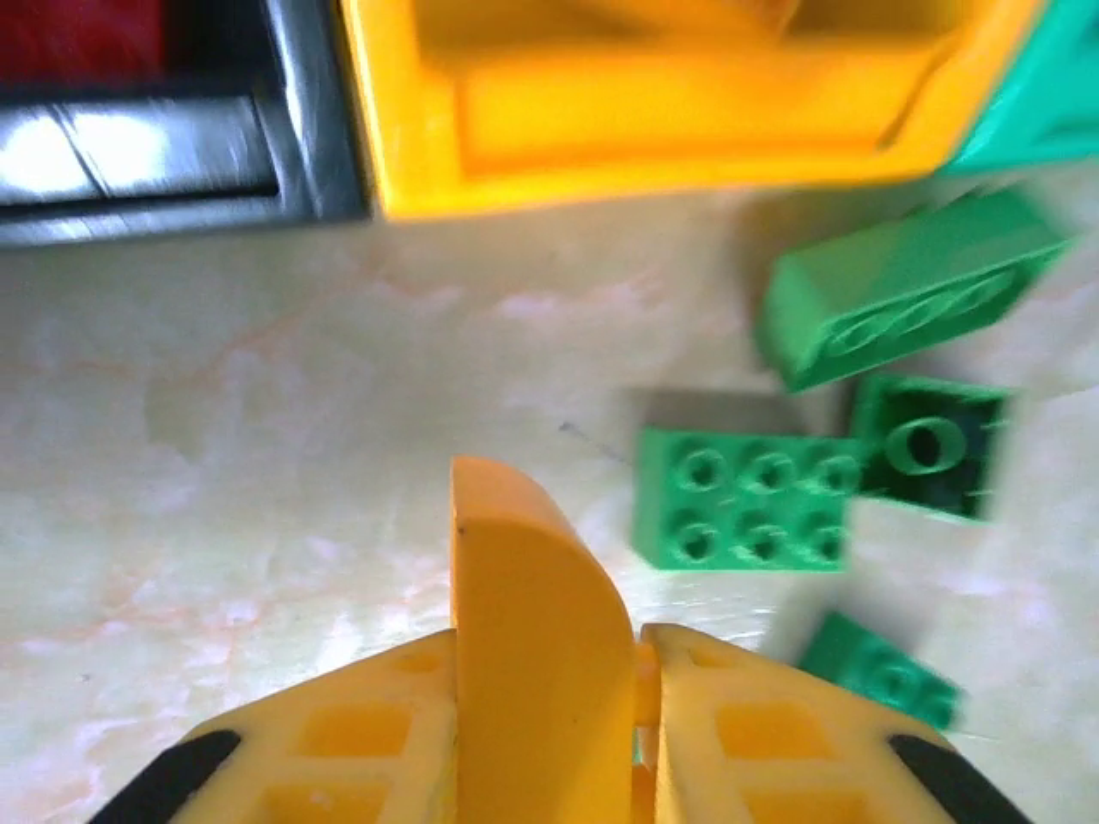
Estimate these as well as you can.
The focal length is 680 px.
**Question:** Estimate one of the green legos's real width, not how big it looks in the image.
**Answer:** 3.1 centimetres

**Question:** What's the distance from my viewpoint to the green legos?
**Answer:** 15.4 centimetres

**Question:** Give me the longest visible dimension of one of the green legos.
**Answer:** 4.8 centimetres

